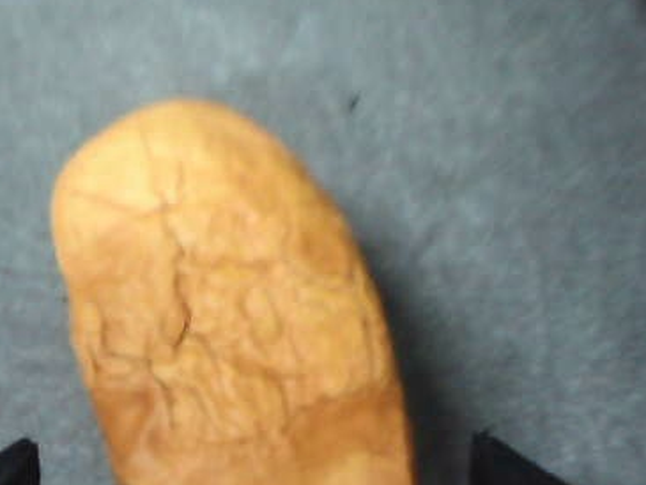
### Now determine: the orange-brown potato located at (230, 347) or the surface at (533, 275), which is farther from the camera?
the surface at (533, 275)

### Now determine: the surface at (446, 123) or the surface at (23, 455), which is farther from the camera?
the surface at (446, 123)

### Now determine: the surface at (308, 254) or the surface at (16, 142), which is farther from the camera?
the surface at (16, 142)

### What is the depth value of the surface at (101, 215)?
approximately 0.13 metres

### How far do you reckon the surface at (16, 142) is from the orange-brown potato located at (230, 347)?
approximately 0.10 metres

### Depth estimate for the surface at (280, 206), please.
approximately 0.13 metres

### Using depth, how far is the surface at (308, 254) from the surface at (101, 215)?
approximately 0.04 metres

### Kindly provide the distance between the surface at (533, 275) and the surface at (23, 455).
approximately 0.11 metres

